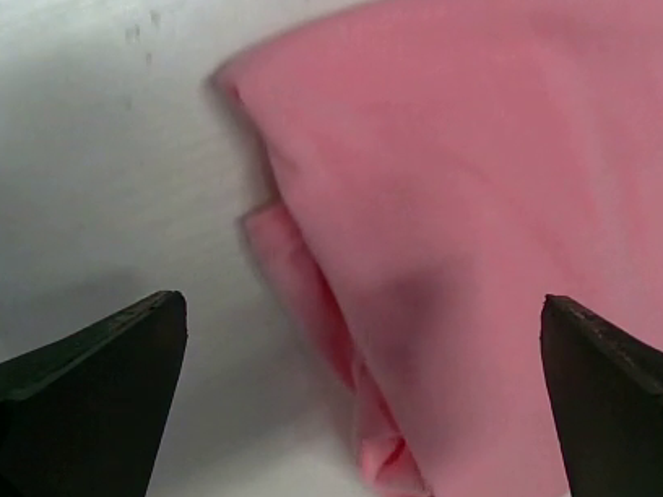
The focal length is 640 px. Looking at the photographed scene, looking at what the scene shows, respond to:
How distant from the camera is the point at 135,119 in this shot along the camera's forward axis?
0.18m

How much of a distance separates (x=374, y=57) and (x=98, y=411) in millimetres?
122

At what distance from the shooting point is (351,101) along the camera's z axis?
0.604 feet

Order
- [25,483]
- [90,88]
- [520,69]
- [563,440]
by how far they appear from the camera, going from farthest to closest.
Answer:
[520,69] → [90,88] → [563,440] → [25,483]

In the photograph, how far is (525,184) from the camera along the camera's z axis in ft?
0.67

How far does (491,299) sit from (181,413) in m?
0.11

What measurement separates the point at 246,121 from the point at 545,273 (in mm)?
110

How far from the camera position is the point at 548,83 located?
20.2cm

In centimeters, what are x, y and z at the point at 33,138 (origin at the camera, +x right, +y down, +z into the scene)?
(-7.9, -2.9, 17.4)

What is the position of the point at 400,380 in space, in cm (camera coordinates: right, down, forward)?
(2.2, 4.1, 19.8)

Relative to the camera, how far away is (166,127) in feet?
0.61

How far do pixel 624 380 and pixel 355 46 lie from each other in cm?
12.4

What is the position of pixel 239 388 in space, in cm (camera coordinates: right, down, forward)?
(-3.0, 4.7, 21.8)

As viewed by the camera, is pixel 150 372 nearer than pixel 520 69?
Yes

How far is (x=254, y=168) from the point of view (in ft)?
0.66

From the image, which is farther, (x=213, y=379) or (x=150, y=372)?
(x=213, y=379)

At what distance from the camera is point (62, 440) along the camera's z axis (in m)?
0.10

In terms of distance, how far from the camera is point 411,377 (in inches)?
7.79

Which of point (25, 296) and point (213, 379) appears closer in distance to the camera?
point (25, 296)

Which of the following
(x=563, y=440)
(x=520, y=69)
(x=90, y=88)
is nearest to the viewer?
(x=563, y=440)

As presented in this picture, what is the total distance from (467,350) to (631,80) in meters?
0.11

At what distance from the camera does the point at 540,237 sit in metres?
0.21

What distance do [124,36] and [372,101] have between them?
0.231 ft
